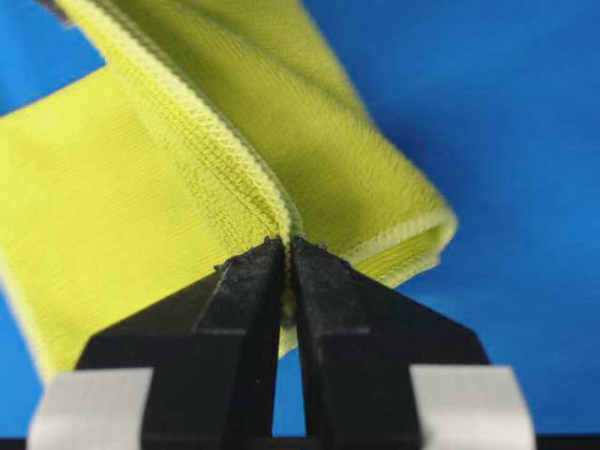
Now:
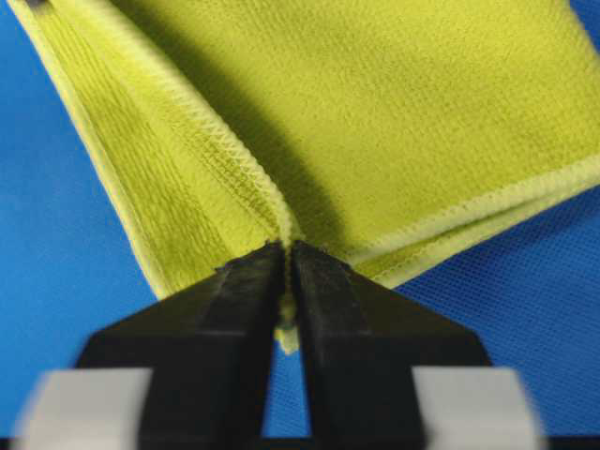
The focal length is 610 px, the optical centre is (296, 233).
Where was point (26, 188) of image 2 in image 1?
out of view
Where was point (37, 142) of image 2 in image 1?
out of view
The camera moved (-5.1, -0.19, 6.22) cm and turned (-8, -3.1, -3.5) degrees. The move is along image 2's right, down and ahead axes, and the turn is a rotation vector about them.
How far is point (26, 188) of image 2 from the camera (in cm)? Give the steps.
In image 1: out of view, so can't triangulate
Depth ≈ 19.1 cm
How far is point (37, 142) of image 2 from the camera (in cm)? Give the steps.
In image 1: out of view, so can't triangulate
Depth ≈ 18.9 cm
